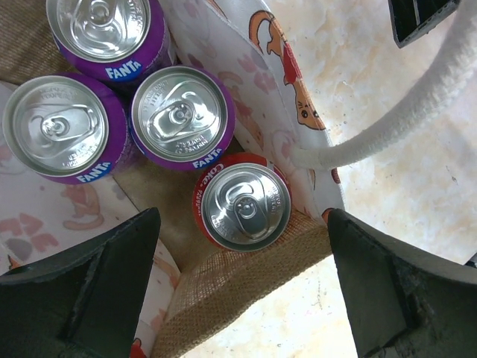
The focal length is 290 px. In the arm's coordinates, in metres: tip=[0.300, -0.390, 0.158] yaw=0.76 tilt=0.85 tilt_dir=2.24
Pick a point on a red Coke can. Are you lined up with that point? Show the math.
Red Coke can: at (244, 206)
Going straight down, the gripper lands at: (240, 211)
Offset right in the image ≈ 0.003 m
Offset up in the image ≈ 0.001 m
Image right, in the arm's axes = (cos(yaw), sin(yaw)) = (cos(0.76), sin(0.76)) = (0.725, 0.689)
Image up, in the arm's axes = (-sin(yaw), cos(yaw)) = (-0.689, 0.725)
Move = offset right × image right + offset up × image up = 0.003 × (0.725, 0.689) + 0.001 × (-0.689, 0.725) = (0.001, 0.003) m
Goal = tip + move = (0.300, -0.390) + (0.001, 0.003) = (0.301, -0.387) m
Distance to move = √(0.001² + 0.003²) = 0.003 m
Lined up (within 0.02 m)? 0.003 < 0.02, so yes
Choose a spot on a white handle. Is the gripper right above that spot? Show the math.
White handle: at (387, 126)
Going straight down, the gripper lands at: (240, 211)
Offset right in the image ≈ 0.038 m
Offset up in the image ≈ 0.036 m
Image right, in the arm's axes = (cos(yaw), sin(yaw)) = (cos(0.76), sin(0.76)) = (0.725, 0.689)
Image up, in the arm's axes = (-sin(yaw), cos(yaw)) = (-0.689, 0.725)
Move = offset right × image right + offset up × image up = 0.038 × (0.725, 0.689) + 0.036 × (-0.689, 0.725) = (0.003, 0.052) m
Goal = tip + move = (0.300, -0.390) + (0.003, 0.052) = (0.303, -0.338) m
Distance to move = √(0.003² + 0.052²) = 0.052 m
Lined up (within 0.02 m)? 0.052 ≥ 0.02, so no
